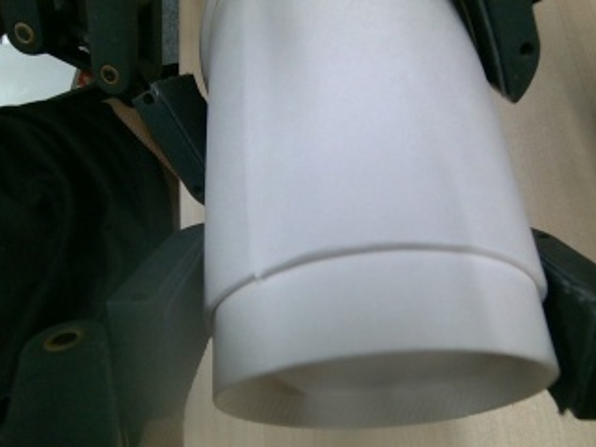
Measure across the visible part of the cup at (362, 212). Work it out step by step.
Physical size ≈ 5.4 cm
Endpoints: (208, 215), (524, 210)
Size in pixels = √((524 − 208)² + (215 − 210)²) = 316 px
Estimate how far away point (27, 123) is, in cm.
28.3
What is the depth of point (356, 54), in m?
0.066
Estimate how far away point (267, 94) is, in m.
0.068
